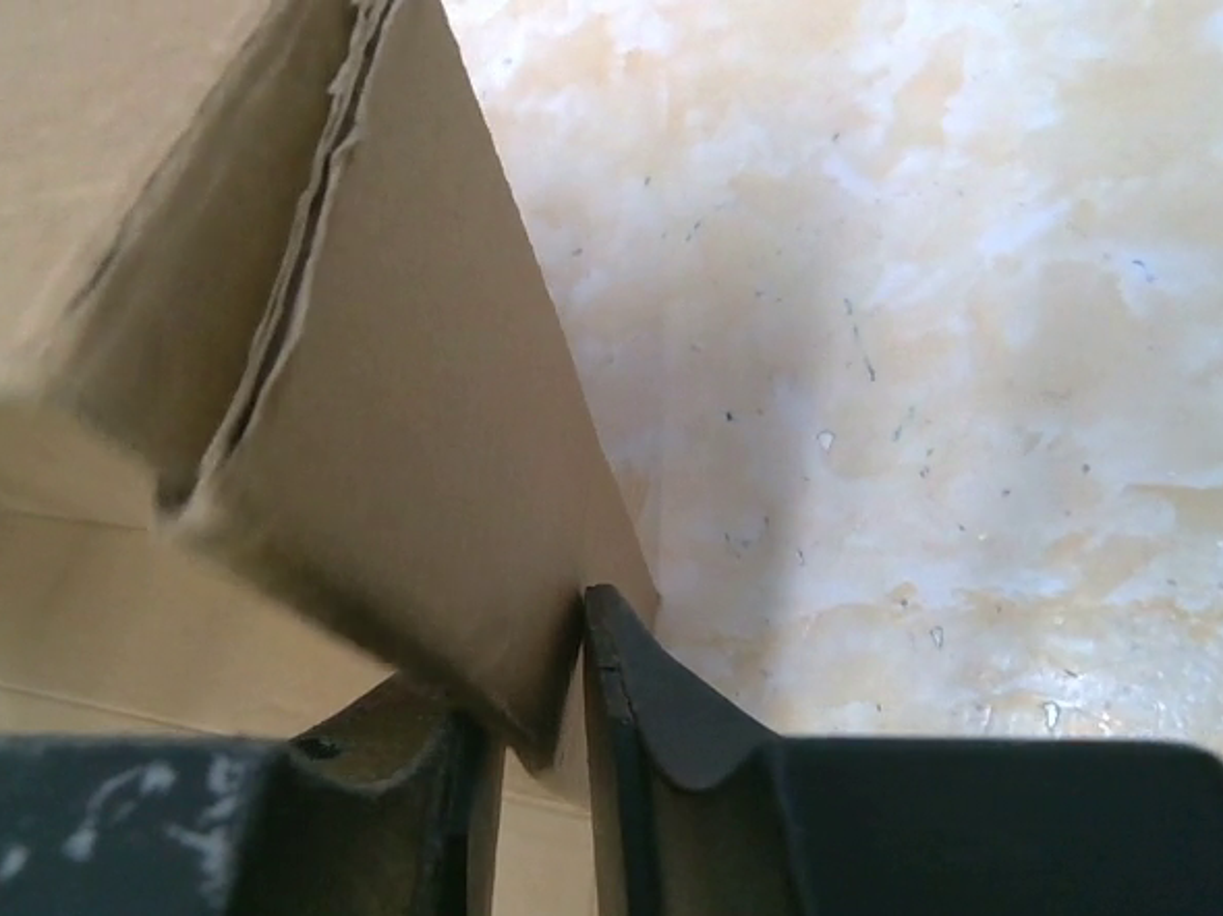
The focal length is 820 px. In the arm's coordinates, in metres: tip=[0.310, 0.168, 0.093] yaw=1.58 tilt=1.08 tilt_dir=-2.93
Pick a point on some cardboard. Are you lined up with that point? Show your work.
Cardboard: at (222, 284)
Spot straight below the gripper: (647, 623)
Gap right in the picture ≈ 0.006 m (measured parallel to the ground, though from here the point appears left of the landing spot)
Gap up in the picture ≈ 0.023 m
Picture right, in the arm's axes = (cos(yaw), sin(yaw)) = (cos(1.58), sin(1.58)) = (-0.009, 1.000)
Picture up, in the arm's axes = (-sin(yaw), cos(yaw)) = (-1.000, -0.009)
Move = gap right · picture right + gap up · picture up = 0.006 · (-0.009, 1.000) + 0.023 · (-1.000, -0.009) = (-0.023, 0.006) m
Target = tip + move = (0.310, 0.168) + (-0.023, 0.006) = (0.287, 0.174) m
Distance to move = √((-0.023)² + 0.006²) = 0.024 m
Lined up (within 0.02 m)? 0.024 ≥ 0.02, so no
